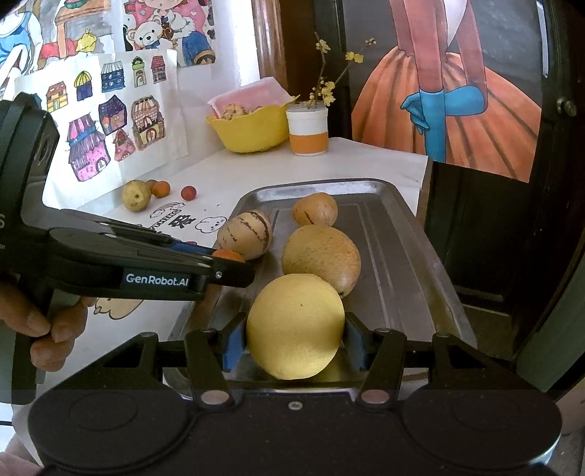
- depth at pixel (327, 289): 12.9 cm
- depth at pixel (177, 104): 49.7 cm
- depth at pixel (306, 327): 11.4 cm
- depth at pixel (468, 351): 7.1 cm
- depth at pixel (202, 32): 47.1 cm
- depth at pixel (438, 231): 85.4 cm
